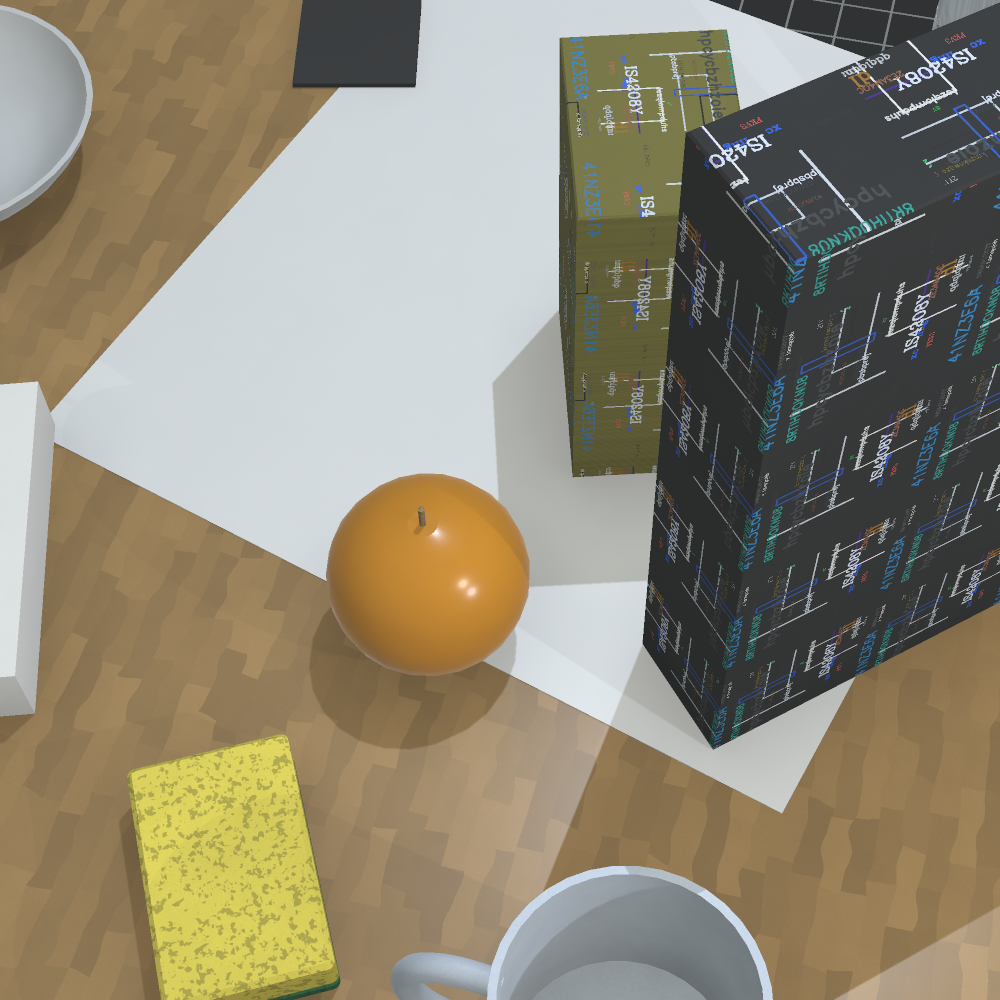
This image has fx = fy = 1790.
Work out how far the sponge at (231, 876) is from the camera's viewpoint. Measure in meters. Just the number. -> 0.658
How far from the camera would you say the box at (625, 227) is in meters? Just the number. -> 0.648
Please tell me the depth of the spot at pixel (512, 466) as seen from the camera. Measure in meters. Just the number. -> 0.785
how far between the sponge at (231, 876) and the box at (625, 227)
Measure in meters. Just the number. -> 0.277
